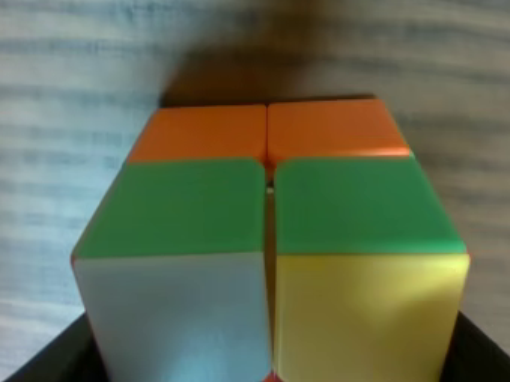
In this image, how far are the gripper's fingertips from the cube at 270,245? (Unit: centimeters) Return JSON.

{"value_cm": 3.4}

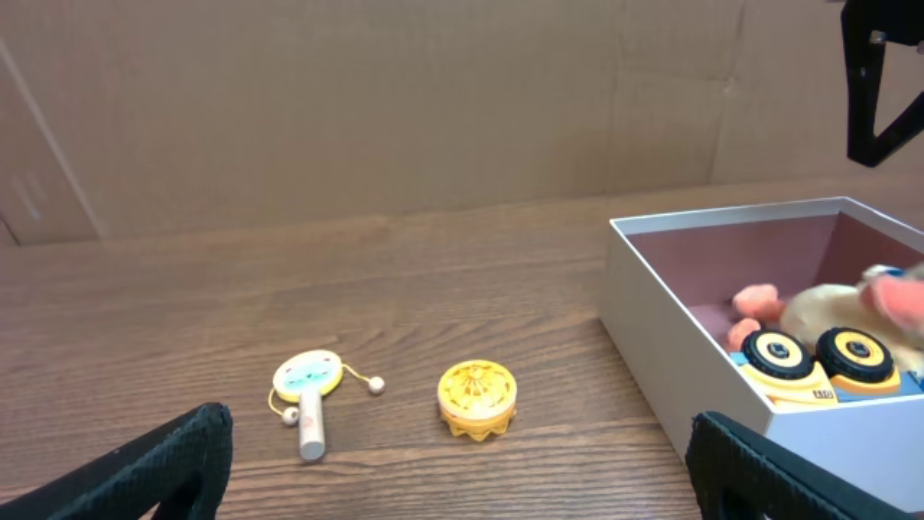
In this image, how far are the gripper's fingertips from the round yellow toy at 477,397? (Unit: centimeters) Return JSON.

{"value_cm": 21.0}

